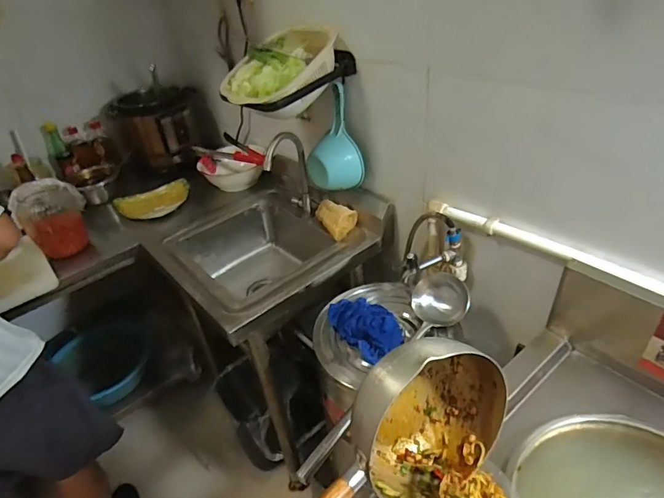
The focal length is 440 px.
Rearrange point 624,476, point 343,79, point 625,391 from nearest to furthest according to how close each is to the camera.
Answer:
point 624,476, point 625,391, point 343,79

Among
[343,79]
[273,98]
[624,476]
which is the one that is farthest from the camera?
[343,79]

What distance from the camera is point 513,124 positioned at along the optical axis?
816 millimetres

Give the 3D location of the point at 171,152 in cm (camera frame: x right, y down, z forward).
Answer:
(-54.3, -32.5, 149.1)

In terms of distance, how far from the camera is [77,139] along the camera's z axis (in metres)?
1.449

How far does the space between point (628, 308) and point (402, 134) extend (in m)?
0.542

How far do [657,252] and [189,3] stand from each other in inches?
56.60

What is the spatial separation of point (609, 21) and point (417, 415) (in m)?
0.627

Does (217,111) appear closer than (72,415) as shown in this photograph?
No

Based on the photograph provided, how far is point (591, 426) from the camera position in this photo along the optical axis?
25.54 inches

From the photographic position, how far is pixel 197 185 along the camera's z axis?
1.398 meters

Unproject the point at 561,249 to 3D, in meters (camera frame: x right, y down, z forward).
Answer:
(0.401, 0.002, 0.770)

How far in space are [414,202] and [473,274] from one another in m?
0.212

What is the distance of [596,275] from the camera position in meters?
0.733

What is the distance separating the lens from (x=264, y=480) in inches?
51.72

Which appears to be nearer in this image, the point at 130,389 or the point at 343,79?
the point at 343,79

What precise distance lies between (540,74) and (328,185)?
51.0 cm

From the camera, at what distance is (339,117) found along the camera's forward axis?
105.0 centimetres

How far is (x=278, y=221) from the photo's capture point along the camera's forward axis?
134.5 centimetres

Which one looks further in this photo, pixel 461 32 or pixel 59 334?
pixel 59 334

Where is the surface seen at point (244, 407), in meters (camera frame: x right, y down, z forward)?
(-0.279, 0.504, 1.404)

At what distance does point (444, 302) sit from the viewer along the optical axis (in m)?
0.944

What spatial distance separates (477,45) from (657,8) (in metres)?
0.265
